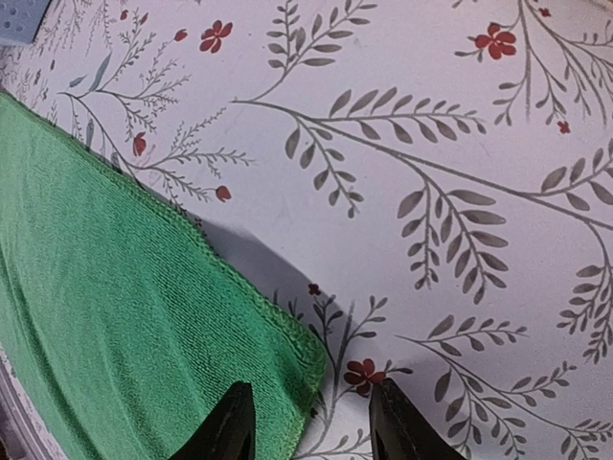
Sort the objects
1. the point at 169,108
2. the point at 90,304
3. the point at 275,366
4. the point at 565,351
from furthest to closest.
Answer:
the point at 90,304, the point at 169,108, the point at 275,366, the point at 565,351

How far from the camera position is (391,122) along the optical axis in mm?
92

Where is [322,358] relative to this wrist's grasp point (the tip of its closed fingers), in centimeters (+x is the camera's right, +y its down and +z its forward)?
(0.3, -1.0, 0.8)

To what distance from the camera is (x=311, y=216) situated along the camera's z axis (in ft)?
0.34

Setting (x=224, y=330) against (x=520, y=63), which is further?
(x=224, y=330)

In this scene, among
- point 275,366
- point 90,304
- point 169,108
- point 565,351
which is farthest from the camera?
point 90,304

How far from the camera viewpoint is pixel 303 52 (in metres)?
0.10

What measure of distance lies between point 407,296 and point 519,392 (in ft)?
0.16

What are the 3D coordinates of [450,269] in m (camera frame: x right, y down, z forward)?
(0.040, 0.012, 0.086)

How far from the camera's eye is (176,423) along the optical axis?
13.1cm

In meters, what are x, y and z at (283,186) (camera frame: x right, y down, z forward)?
(-0.008, -0.014, 0.106)

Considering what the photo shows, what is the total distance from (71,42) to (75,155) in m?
0.11

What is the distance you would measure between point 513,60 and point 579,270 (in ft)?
0.21

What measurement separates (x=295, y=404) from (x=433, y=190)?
85mm

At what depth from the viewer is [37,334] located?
0.20 metres

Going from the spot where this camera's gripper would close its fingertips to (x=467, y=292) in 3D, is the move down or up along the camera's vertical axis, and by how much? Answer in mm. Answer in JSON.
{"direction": "up", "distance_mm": 34}

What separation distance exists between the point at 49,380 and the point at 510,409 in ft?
0.99

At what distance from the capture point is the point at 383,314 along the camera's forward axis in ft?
0.31

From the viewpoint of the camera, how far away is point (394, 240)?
9.2 centimetres

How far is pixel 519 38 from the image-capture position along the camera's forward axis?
0.07 m

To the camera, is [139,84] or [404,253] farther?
[139,84]

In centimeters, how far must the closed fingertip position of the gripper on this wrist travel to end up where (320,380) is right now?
0.9

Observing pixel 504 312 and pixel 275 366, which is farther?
pixel 275 366

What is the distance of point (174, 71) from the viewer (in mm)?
127

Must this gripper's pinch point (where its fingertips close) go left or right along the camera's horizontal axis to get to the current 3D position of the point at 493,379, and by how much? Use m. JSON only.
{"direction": "right", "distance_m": 0.055}

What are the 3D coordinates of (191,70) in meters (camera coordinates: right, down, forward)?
(-0.050, -0.067, 0.123)

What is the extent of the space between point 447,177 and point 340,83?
0.04 m
